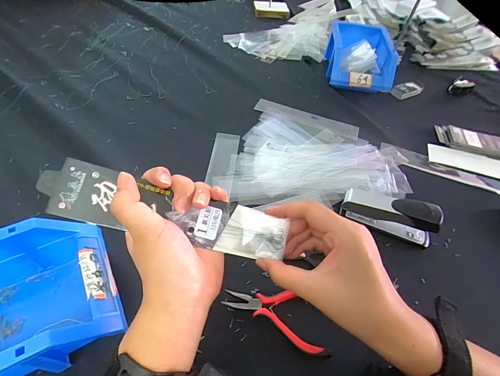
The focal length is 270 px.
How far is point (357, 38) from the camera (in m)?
0.56
